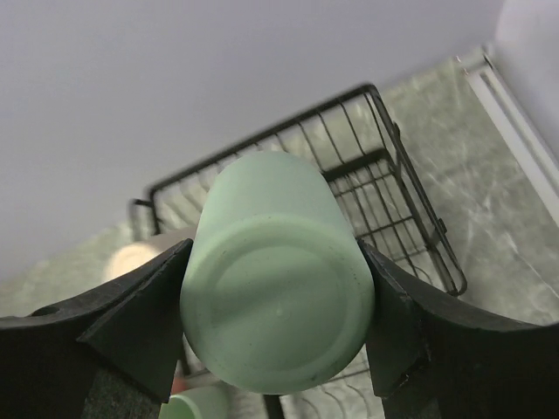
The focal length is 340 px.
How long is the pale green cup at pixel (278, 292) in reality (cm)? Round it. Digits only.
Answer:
9
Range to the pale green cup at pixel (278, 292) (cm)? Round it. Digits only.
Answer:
10
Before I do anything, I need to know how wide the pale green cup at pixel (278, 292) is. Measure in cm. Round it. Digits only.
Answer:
6
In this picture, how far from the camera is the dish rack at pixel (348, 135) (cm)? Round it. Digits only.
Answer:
58
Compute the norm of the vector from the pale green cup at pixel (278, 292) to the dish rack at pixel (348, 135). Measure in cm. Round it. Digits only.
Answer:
52
